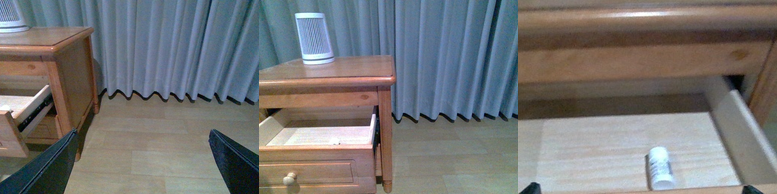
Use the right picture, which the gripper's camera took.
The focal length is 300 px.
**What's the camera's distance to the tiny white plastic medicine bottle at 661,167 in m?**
0.368 m

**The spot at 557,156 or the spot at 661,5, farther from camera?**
the spot at 557,156

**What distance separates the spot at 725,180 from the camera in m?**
0.404 m

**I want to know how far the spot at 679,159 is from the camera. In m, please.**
0.425 m

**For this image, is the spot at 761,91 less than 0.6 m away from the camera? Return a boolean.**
true

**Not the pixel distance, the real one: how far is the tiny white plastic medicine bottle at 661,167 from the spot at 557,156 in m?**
0.149 m

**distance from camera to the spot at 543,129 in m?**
0.445 m

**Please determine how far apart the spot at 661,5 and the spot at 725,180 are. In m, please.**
0.237 m

